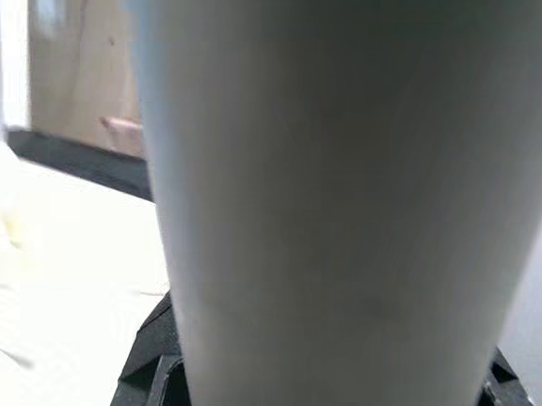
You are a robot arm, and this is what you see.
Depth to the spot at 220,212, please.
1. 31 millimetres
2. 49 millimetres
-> 2
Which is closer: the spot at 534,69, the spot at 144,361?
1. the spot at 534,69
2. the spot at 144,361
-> 1
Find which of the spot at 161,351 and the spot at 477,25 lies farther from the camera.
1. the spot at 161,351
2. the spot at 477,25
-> 1
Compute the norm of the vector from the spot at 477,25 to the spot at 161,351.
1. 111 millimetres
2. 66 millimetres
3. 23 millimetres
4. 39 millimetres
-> 2
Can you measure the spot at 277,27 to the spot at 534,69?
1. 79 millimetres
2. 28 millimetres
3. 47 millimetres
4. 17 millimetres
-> 2
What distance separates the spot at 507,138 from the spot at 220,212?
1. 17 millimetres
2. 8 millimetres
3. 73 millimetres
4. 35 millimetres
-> 4
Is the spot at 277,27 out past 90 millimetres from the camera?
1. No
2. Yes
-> 1
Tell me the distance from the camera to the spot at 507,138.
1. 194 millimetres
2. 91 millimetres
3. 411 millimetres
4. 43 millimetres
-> 4
